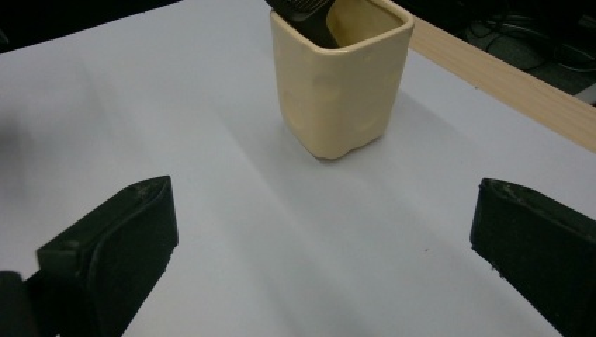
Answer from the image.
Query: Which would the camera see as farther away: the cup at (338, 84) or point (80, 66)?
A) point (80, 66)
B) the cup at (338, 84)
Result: A
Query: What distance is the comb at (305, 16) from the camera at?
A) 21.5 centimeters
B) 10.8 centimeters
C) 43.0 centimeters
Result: A
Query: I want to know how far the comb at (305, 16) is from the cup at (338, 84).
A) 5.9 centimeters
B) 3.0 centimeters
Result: A
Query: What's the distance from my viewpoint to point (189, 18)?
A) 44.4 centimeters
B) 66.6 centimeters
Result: A
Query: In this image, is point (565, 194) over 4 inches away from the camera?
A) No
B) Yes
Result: B
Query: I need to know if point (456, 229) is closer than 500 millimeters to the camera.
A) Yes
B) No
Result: A
